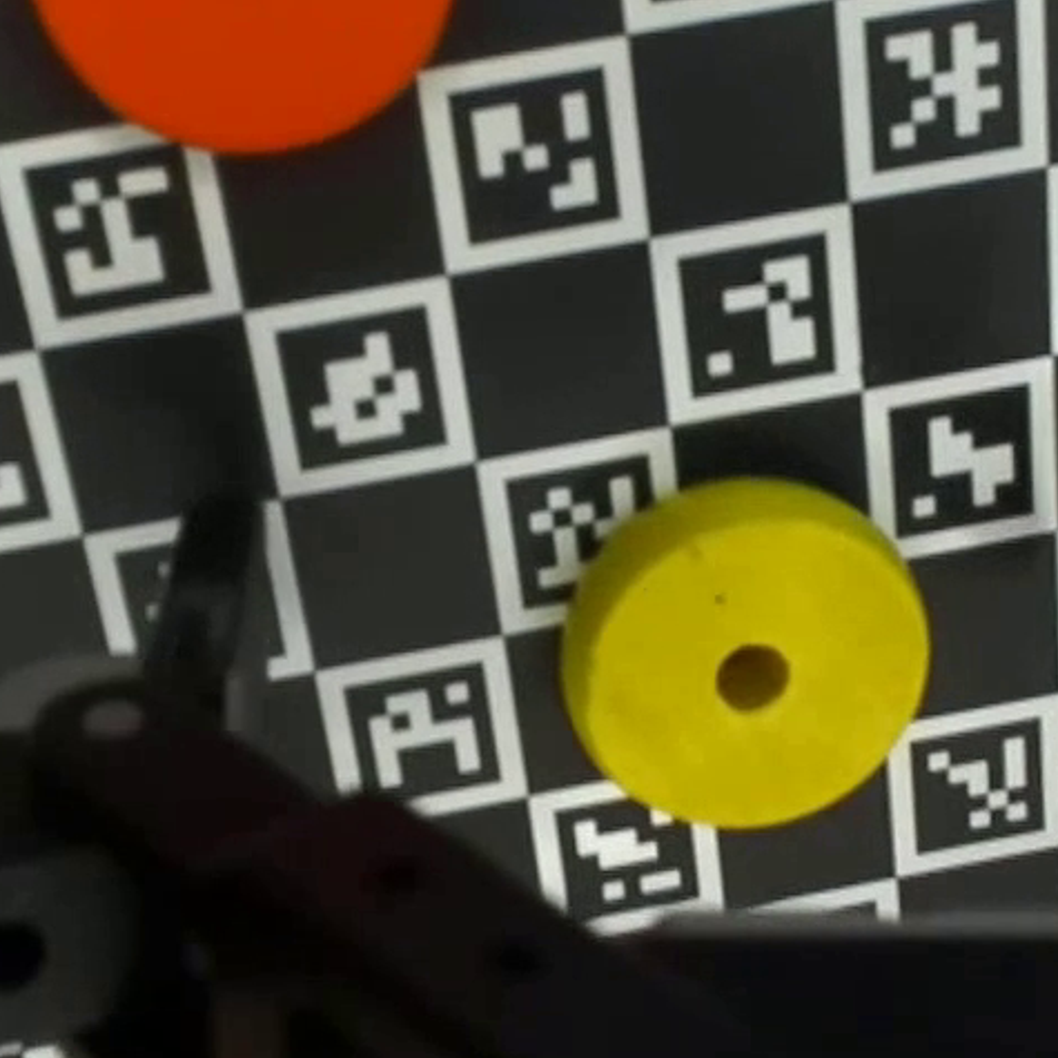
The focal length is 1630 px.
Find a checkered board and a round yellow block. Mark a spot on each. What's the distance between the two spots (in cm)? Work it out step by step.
Checkered board: at (1032, 157), depth ≈ 16.0 cm
Round yellow block: at (745, 635), depth ≈ 16.2 cm
Offset across the image ≈ 5.5 cm
Depth offset = 16.2 − 16.0 = 0.2 cm
Straight-line distance = √(offset across the image² + depth offset²) = √(5.5² + 0.2²) = 5.5 cm
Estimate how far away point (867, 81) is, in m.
0.156
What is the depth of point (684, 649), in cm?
16.2
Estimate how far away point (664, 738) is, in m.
0.164
